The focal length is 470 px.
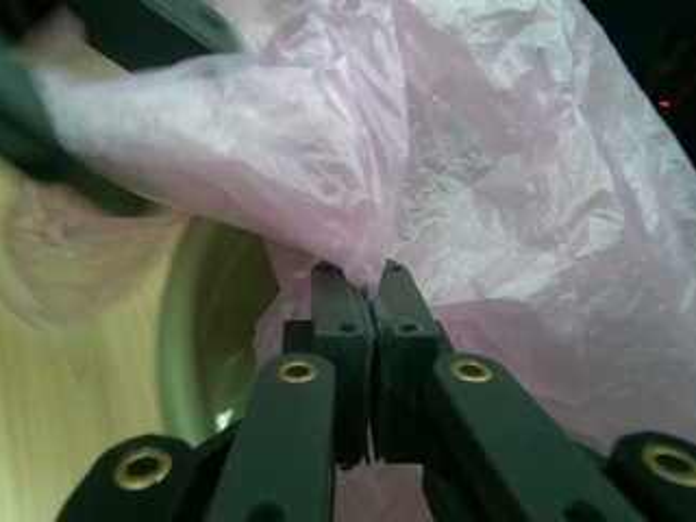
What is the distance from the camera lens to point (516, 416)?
0.062 meters

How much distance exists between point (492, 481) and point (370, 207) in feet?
0.202

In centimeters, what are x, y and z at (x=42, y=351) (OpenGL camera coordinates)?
(-19.5, -5.8, -28.9)

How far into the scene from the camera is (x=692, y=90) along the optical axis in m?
1.715

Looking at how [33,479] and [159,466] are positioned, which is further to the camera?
[33,479]

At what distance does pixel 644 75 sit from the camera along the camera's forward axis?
1.657 metres

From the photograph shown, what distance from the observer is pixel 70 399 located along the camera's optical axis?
276 mm

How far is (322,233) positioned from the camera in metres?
0.100

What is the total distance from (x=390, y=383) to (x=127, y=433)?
0.254 meters

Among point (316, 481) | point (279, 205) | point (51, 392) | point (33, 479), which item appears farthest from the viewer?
point (51, 392)

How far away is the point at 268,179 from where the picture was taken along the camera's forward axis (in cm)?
9.5

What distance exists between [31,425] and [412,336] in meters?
0.280

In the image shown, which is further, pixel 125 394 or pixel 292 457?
pixel 125 394

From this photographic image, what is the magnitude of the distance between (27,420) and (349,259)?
0.867ft

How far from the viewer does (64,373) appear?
0.285 m

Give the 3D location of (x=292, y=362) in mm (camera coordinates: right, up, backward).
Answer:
(-9, -16, -73)

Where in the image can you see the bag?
[514,164]

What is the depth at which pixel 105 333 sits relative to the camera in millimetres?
308
